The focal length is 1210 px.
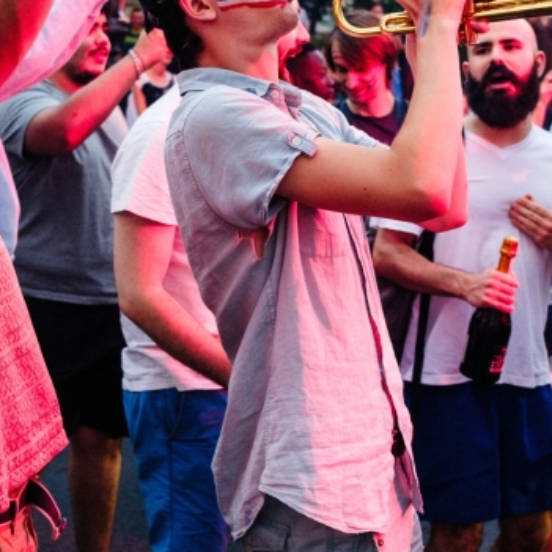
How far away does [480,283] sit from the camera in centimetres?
340

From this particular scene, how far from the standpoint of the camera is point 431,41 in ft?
6.74

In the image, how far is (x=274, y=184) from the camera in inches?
80.3

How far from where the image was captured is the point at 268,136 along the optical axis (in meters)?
2.07

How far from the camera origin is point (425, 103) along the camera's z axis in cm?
200

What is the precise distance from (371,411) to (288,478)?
202mm

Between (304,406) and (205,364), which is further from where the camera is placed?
(205,364)

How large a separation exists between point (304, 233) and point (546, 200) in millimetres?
1764

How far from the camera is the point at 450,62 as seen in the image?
79.8 inches

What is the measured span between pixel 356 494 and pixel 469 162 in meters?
1.86

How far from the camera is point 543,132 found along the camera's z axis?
3.89 m

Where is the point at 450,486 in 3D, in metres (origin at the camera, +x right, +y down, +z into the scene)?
(0.50, 0.60, 3.48)

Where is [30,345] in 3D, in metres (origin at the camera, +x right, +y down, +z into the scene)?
(-0.42, 0.12, 2.07)

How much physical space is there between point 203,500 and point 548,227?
52.2 inches

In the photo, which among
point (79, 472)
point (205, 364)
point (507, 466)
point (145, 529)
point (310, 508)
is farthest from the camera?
point (145, 529)

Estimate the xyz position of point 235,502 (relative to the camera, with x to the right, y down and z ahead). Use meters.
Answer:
(-0.08, 0.42, 2.24)

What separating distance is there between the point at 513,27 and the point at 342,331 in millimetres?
2050

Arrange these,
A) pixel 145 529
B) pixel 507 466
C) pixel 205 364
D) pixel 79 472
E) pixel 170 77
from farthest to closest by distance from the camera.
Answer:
pixel 170 77 → pixel 145 529 → pixel 79 472 → pixel 507 466 → pixel 205 364

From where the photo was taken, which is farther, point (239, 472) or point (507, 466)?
point (507, 466)

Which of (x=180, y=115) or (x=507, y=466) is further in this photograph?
(x=507, y=466)

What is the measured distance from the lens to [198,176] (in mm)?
2171

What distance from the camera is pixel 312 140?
2067 mm

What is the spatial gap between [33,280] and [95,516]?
0.88 meters
